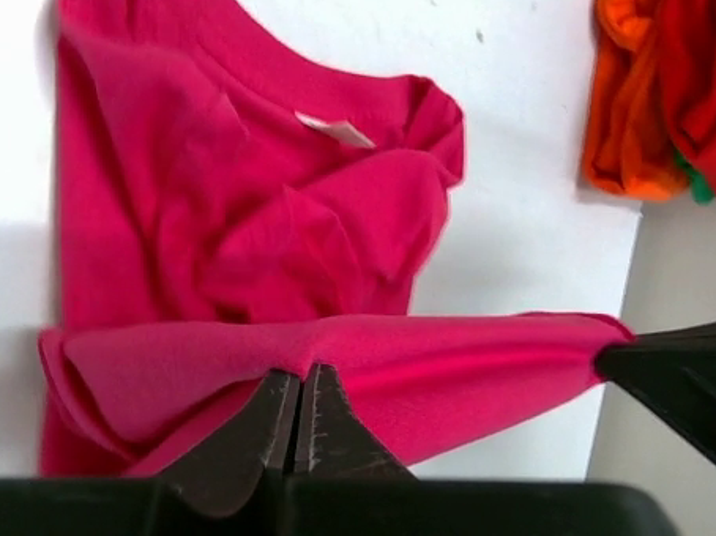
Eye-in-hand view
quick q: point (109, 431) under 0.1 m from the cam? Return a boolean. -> false
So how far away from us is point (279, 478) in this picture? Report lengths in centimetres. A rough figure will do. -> 8 cm
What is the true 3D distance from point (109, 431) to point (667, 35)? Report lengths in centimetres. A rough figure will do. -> 51 cm
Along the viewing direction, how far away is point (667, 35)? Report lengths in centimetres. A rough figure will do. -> 52 cm
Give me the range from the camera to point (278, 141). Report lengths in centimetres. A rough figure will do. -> 30 cm
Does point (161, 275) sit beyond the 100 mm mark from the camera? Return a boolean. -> true
